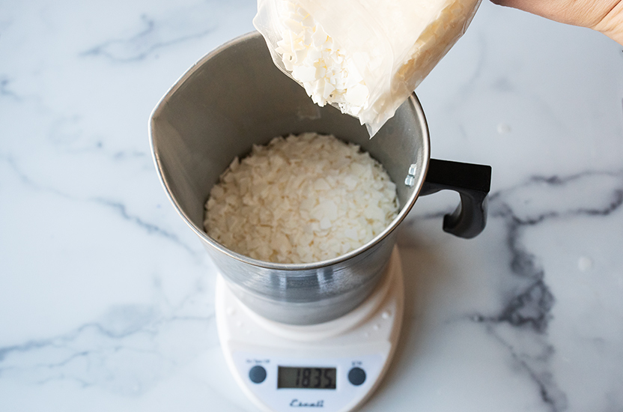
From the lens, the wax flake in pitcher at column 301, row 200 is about 49.4 cm away.
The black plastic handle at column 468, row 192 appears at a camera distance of 40.9 cm.
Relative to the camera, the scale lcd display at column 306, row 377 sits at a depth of 46.9 cm.
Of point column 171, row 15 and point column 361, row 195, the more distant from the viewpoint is point column 171, row 15.
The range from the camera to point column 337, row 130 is 52.4 cm.
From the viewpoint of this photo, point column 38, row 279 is 52.5 cm away.
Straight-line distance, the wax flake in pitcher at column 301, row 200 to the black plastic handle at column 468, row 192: 13.3 cm.
